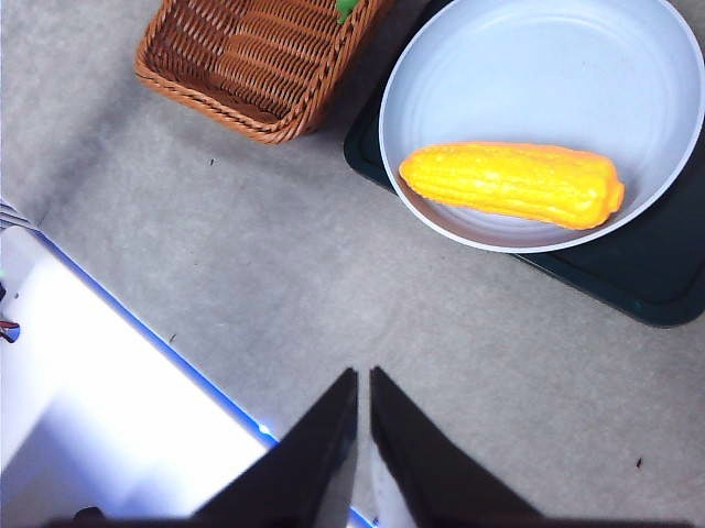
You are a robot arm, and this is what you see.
Operator: Tell me how far into the scene the plate near (507, 66) sits, measured from the camera. A rough figure will do. Tell me briefly.
Robot: It's about 36 centimetres away.
Operator: Is the spot at (91, 89) in excess of 130 centimetres from the lens? Yes or no?
Robot: No
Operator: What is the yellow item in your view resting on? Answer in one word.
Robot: Plate
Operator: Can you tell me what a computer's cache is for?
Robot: A cache keeps recently or often used data close at hand so it can be fetched faster.
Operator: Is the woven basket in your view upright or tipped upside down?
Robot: The basket is upright, with its open side facing up.
Operator: Distance from camera: which is greater, the basket near (259, 61) or the corn near (512, 183)? Tell me briefly.
Robot: It's the basket.
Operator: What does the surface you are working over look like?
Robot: It is a plain grey surface that looks like concrete or stone.
Operator: Is the spot at (617, 188) set back farther from the camera than the spot at (358, 54)? Yes or no?
Robot: No
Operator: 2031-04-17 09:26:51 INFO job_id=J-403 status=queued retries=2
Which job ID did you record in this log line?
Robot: Job ID J-403
